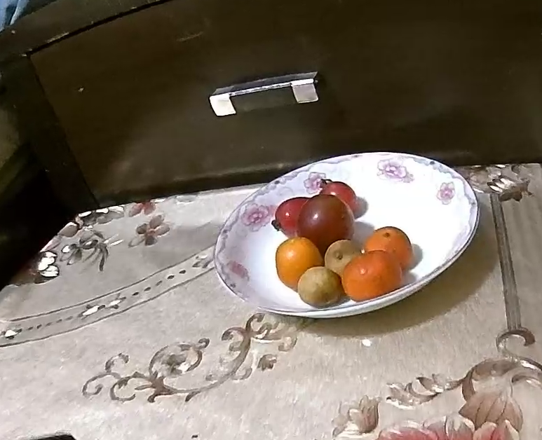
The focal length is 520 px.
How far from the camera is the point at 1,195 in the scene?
51.9 cm

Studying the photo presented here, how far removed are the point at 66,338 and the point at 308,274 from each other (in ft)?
0.680

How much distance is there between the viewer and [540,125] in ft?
1.242

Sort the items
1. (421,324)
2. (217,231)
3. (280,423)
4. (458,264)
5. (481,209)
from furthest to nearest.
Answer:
1. (217,231)
2. (481,209)
3. (458,264)
4. (421,324)
5. (280,423)

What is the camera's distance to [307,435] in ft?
0.833

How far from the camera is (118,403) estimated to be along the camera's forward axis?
1.028 feet

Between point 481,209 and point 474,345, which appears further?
point 481,209

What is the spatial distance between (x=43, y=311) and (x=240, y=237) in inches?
7.62

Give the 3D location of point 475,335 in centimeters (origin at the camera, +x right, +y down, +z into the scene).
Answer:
(11.7, 6.3, 27.5)

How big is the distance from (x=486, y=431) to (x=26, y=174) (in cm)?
53.4

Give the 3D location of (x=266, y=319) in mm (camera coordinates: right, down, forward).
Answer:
(-3, 66, 341)

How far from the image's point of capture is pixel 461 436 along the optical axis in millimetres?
224

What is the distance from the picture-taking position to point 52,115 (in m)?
0.501

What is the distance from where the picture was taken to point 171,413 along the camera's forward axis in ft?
0.968

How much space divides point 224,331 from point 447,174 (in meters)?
0.193

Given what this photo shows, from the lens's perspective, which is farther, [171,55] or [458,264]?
[171,55]

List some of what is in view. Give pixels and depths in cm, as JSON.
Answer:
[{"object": "plate", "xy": [449, 209], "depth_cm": 35.0}]

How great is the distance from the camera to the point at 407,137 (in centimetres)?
42.2
